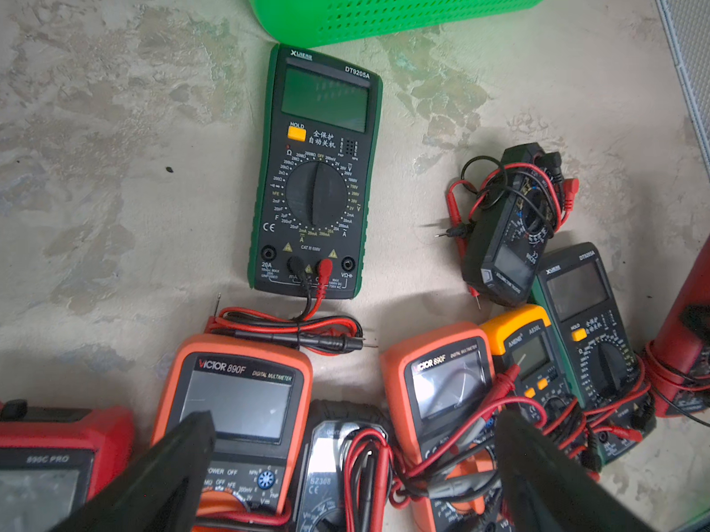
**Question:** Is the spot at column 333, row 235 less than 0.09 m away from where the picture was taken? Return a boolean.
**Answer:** false

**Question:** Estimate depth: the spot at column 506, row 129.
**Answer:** 28.6 cm

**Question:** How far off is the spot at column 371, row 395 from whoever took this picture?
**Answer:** 23.2 cm

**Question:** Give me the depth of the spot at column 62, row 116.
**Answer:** 18.8 cm

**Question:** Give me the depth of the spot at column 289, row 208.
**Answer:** 20.1 cm

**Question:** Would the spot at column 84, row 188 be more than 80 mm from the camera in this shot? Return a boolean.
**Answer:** true

